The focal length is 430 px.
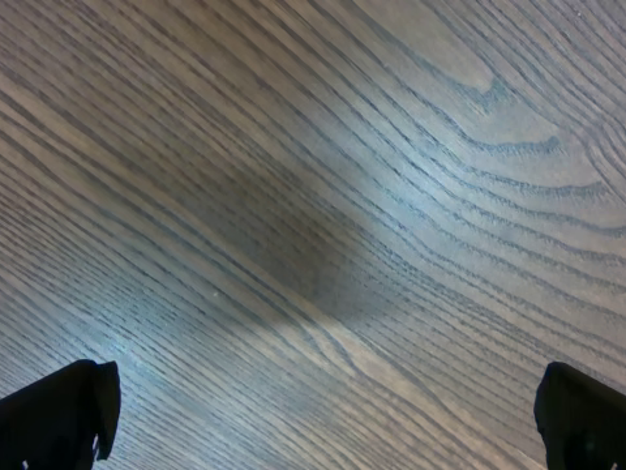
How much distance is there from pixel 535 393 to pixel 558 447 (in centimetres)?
14.7

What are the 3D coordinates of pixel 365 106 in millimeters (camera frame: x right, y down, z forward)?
(22, -53, 174)

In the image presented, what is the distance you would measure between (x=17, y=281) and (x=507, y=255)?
0.710 ft

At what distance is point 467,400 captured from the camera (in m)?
0.207

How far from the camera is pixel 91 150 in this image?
17.1cm

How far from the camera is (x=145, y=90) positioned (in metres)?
0.167

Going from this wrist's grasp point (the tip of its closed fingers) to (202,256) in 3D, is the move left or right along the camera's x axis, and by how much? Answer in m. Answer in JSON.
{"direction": "left", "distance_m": 0.046}

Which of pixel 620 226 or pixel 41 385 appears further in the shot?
pixel 620 226

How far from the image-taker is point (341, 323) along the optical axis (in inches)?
7.65

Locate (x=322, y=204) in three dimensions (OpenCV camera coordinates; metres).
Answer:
(0.004, -0.013, 0.182)

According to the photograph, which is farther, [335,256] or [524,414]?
[524,414]

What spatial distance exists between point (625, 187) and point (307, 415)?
0.591 ft

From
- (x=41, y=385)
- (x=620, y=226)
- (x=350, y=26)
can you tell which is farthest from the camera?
(x=620, y=226)

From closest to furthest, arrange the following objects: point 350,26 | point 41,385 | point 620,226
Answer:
point 41,385, point 350,26, point 620,226

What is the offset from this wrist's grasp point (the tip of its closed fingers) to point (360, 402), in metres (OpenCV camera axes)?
(0.024, 0.047, 0.109)

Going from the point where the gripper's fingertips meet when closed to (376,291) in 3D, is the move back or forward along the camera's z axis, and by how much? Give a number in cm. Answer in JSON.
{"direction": "forward", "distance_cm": 9.7}

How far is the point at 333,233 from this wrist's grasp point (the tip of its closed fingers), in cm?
9.7

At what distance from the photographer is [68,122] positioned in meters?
0.168

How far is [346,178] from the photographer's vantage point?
18.0 cm

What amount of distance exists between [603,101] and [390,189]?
0.098 m

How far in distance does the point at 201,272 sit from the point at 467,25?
5.92 inches

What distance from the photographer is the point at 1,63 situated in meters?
0.162

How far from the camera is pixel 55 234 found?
0.177 metres

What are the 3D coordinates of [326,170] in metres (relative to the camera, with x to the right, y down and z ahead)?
(0.006, -0.027, 0.179)

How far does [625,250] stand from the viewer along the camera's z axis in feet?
0.642

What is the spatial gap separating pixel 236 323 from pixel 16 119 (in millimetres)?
122

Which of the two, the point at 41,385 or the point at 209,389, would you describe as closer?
the point at 41,385
